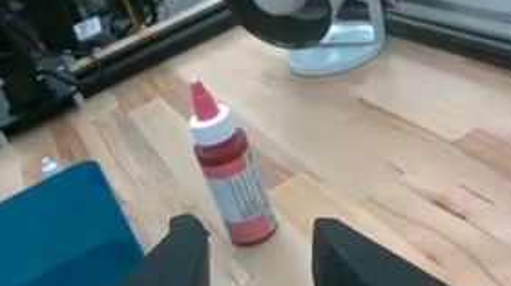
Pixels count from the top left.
> For a two-finger grasp, how wide is the red-tipped bottle @ (225, 153) in m? Just the number.
0.033
> what is distance of the red-tipped bottle @ (225, 153) to the camera
Use m. Just the number.
0.370
> How far apart are the red cap @ (199, 97) and the red-tipped bottle @ (225, 153) in real space, point to point in m? Just the number.
0.039
